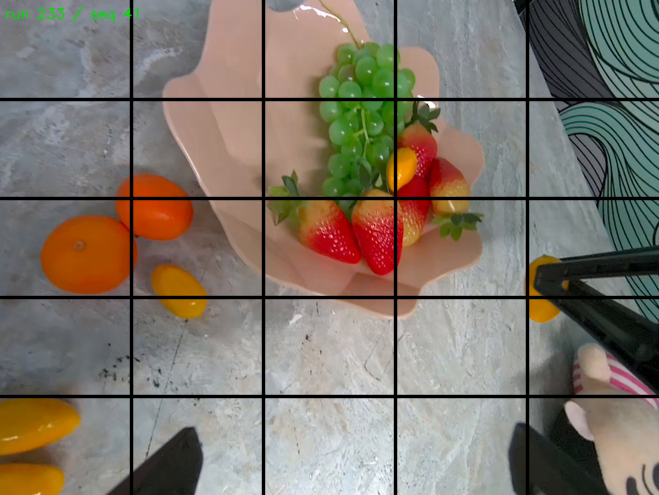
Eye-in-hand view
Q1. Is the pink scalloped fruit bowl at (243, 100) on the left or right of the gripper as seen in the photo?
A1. left

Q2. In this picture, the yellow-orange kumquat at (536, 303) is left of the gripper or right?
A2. right

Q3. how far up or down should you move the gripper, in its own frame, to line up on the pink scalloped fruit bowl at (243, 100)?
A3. 77 millimetres up

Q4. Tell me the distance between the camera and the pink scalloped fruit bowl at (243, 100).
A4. 238 millimetres

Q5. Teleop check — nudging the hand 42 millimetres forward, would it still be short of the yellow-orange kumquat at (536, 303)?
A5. yes

